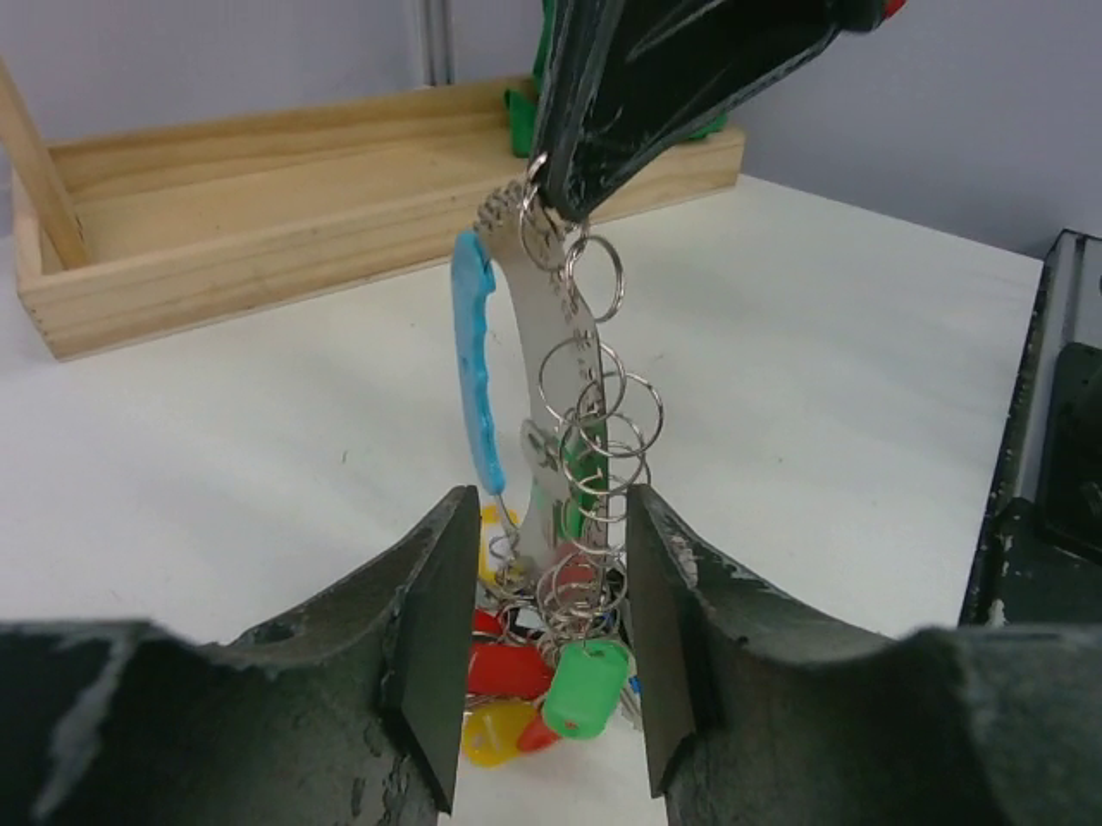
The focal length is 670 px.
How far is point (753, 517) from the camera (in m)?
0.35
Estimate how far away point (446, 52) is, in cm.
84.6
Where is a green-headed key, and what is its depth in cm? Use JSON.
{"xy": [584, 685], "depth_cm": 21.1}
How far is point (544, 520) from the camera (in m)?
0.22
